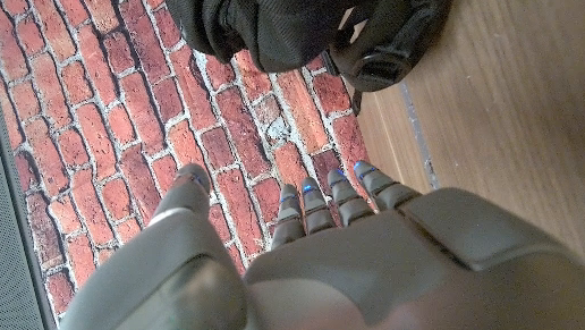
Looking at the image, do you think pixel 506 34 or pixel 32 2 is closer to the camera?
pixel 506 34

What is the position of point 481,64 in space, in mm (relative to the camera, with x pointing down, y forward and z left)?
(-53, 148, -107)

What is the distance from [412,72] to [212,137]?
441mm

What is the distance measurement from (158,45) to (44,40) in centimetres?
30.0

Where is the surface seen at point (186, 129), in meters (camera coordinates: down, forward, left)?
(-0.073, 0.571, 0.243)

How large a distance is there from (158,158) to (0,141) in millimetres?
1238

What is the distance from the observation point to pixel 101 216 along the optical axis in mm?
589

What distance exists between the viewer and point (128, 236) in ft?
1.920

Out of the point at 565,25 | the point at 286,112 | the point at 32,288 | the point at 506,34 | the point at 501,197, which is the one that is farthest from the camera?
the point at 32,288

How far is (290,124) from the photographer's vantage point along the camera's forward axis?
21.50 inches

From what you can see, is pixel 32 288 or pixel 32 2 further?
pixel 32 288

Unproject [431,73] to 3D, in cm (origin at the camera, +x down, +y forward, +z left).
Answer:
(-6.6, 20.1, -10.8)

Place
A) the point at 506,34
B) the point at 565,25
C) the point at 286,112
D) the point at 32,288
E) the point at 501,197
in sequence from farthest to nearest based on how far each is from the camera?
the point at 32,288, the point at 286,112, the point at 501,197, the point at 506,34, the point at 565,25

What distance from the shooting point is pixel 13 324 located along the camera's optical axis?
3.419ft

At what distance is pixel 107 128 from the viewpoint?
1.947 ft

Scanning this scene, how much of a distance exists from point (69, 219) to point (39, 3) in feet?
1.597

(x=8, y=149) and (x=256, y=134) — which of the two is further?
(x=8, y=149)

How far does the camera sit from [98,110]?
23.44 inches

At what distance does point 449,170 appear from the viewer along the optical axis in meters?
0.219

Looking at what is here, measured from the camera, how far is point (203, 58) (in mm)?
567

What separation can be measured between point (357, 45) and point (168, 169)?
53.4 centimetres

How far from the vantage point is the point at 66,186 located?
0.599 meters

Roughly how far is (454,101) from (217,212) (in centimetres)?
49.8
